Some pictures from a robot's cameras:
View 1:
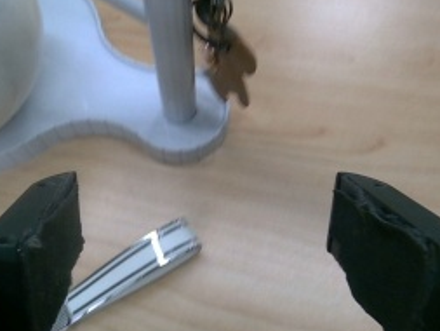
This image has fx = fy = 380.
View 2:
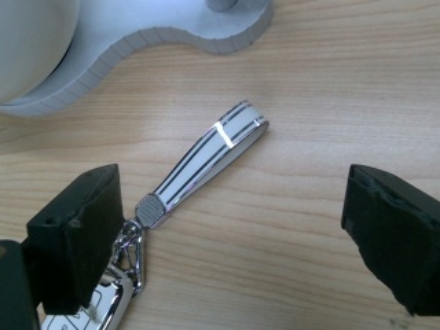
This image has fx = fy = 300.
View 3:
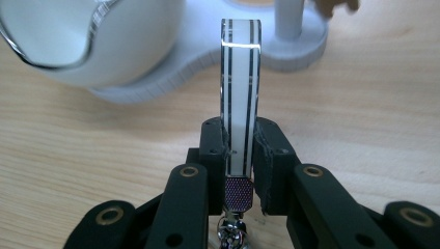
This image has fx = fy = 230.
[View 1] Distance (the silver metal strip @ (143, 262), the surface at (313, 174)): 10.6 centimetres
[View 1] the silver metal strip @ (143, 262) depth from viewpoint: 17.6 centimetres
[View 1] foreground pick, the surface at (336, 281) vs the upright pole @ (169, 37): The upright pole @ (169, 37)
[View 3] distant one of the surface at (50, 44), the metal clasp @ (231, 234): The surface at (50, 44)
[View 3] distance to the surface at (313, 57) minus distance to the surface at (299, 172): 9.6 centimetres
